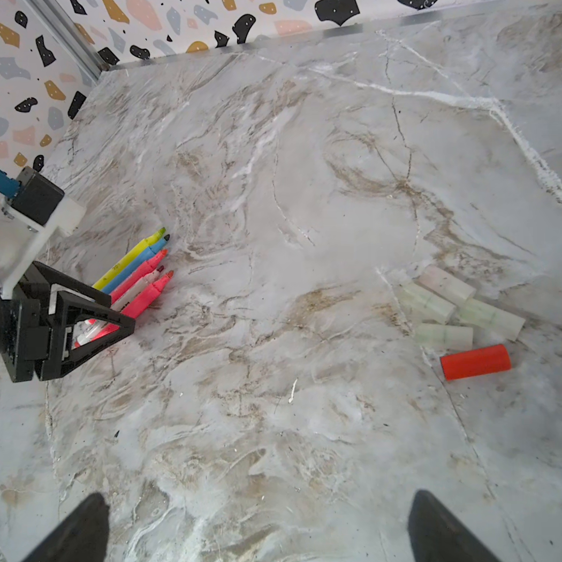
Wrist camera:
(1) With respect to the gripper, is the pen caps located at column 475, row 362 located on the left or on the right? Answer in a sentence.
Solution: The pen caps located at column 475, row 362 are positioned to the gripper's right.
(2) How deep is the pen caps located at column 475, row 362 relative to the fingertips, in the gripper's pointing direction? [m] Answer in a sentence.
Solution: The fingertips would come level with the pen caps located at column 475, row 362 after a forward move of 0.130 metres.
